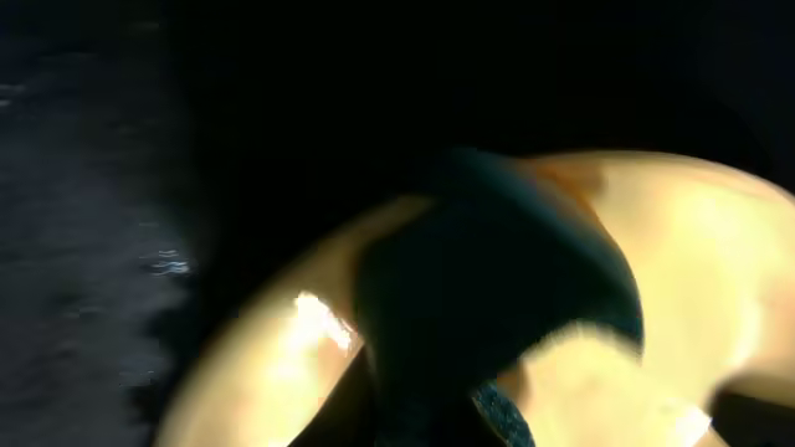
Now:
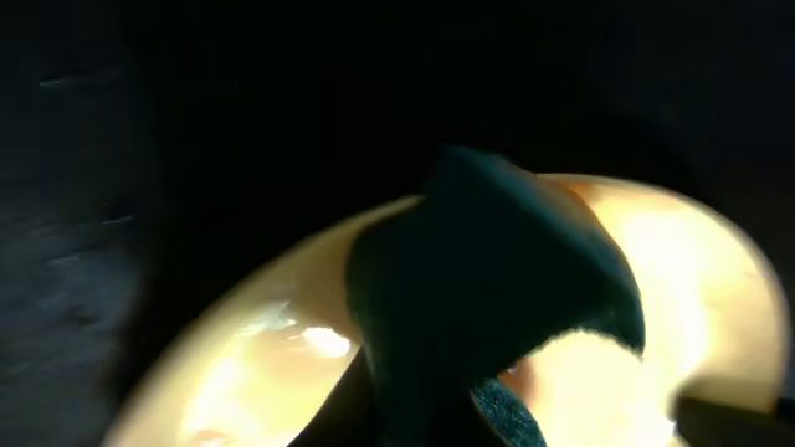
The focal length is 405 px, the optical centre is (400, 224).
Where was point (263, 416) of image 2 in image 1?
[305, 369]
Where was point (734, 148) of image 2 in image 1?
out of view
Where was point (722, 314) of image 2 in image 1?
[769, 311]
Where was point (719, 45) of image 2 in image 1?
out of view
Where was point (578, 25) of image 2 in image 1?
out of view
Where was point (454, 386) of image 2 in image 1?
on the gripper
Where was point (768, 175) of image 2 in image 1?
out of view
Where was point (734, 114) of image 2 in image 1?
out of view
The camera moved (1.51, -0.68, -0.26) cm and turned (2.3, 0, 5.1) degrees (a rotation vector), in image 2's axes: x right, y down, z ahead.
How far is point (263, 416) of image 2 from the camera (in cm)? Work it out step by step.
Match in image 1: (305, 369)
Lens distortion: small
Corrected for the turn = (305, 369) rotated by (-2.3, 0, -5.1) degrees = (318, 396)
Parallax in x = 318 - 263 = 55 px
Pixels from centre = 318 - 400 = -82 px
Depth = (focal length * move right - pixels from centre * move ahead) / parallax = (405 * 1.51 - (-82) * (-0.26)) / 55 = (611.55 - 21.32) / 55 = 590.23 / 55 = 10.7 cm
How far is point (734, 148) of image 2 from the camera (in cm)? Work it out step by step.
Match in image 1: out of view, so can't triangulate
Depth ~ 10.6 cm
